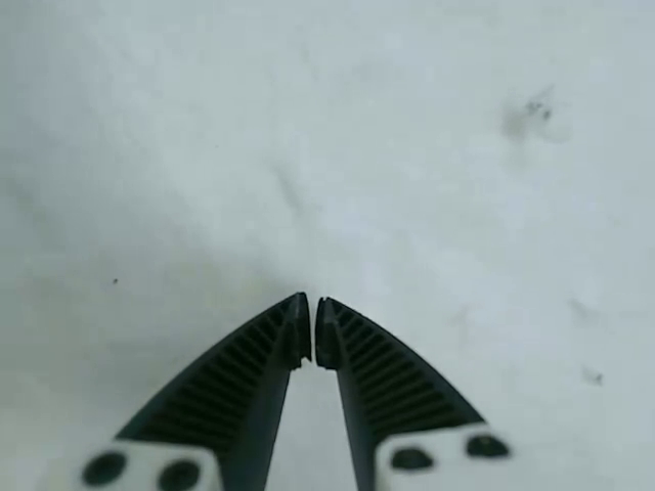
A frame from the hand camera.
How far back from the lens is the surface at 447,415 in centimetres? 8.5 centimetres
Which one is more distant from the lens: the surface at 294,470 or the surface at 460,78? The surface at 294,470
What's the length of the vector from the surface at 329,241 to the surface at 447,415 in centimetres? 5.7 centimetres
